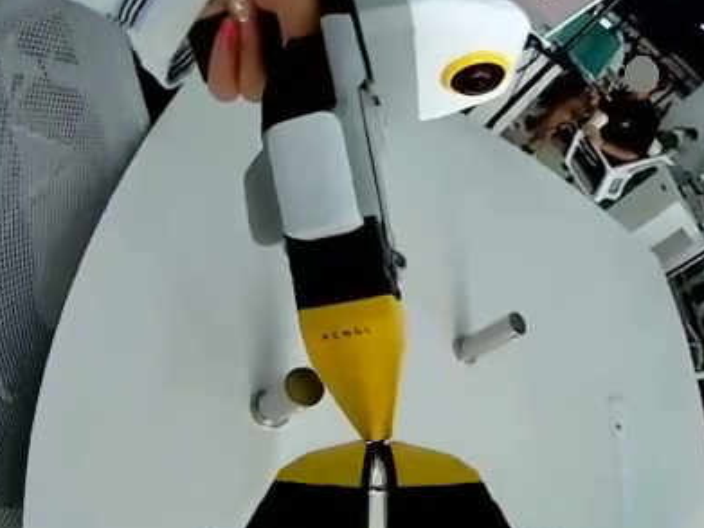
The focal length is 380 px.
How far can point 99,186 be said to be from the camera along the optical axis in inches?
9.77

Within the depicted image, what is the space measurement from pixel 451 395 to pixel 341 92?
25.4 centimetres

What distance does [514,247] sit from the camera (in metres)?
0.434

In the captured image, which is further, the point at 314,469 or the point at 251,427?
the point at 251,427

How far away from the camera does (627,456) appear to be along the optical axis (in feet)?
1.171

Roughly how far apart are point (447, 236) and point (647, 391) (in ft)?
1.495

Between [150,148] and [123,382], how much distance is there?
0.187m

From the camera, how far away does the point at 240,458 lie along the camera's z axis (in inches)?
7.61

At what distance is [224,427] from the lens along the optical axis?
0.199 m

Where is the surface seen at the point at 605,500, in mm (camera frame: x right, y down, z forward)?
(292, 270, 303)

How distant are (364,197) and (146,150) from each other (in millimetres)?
251

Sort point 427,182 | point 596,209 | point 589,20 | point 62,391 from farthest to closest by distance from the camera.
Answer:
point 589,20 > point 596,209 > point 427,182 > point 62,391

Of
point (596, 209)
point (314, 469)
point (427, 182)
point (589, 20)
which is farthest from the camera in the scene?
point (589, 20)

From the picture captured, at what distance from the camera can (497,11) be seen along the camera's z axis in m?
0.102

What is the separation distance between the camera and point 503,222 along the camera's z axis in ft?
1.484

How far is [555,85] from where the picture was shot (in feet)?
6.526

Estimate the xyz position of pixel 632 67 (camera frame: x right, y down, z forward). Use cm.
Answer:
(163.9, -117.6, 156.4)

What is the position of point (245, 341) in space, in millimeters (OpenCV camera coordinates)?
(-68, 49, 233)

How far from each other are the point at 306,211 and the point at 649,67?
2.498 metres

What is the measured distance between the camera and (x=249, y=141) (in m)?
0.322

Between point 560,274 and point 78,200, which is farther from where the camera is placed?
point 560,274

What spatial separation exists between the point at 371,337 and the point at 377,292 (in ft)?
0.040

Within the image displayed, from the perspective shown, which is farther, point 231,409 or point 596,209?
point 596,209
